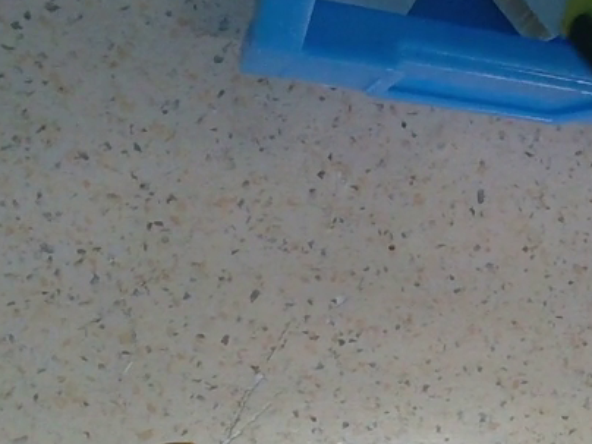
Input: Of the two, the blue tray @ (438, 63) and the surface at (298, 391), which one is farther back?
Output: The surface at (298, 391).
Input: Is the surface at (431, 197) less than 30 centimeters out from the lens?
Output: Yep.
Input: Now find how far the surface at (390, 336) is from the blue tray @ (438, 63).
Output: Around 10.4 centimeters.
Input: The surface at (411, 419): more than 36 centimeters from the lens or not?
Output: Nope.
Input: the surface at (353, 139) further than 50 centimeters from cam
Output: Nope.
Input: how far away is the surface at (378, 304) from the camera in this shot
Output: Around 21.3 centimeters.
